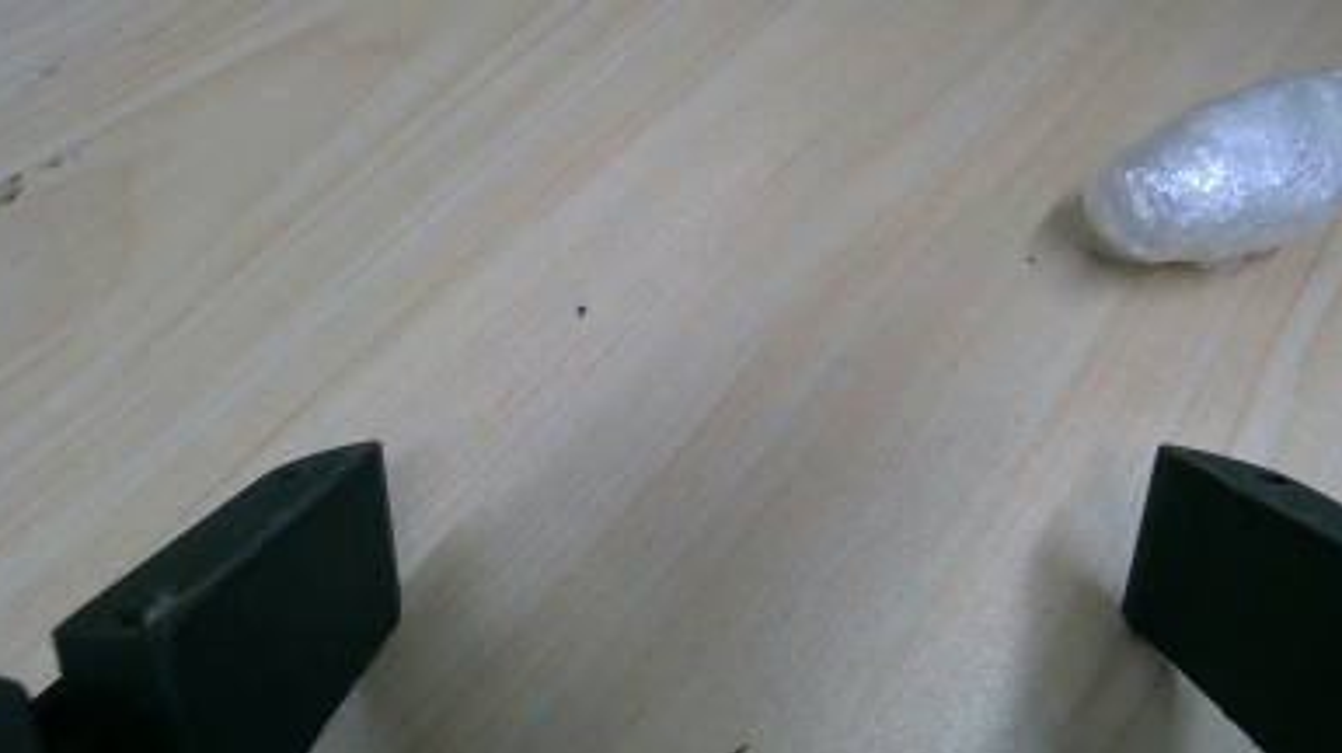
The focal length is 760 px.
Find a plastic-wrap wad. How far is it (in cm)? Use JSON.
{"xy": [1246, 176], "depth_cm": 10.9}
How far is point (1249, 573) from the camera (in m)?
0.071
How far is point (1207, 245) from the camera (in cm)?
11.1
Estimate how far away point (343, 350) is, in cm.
11.5
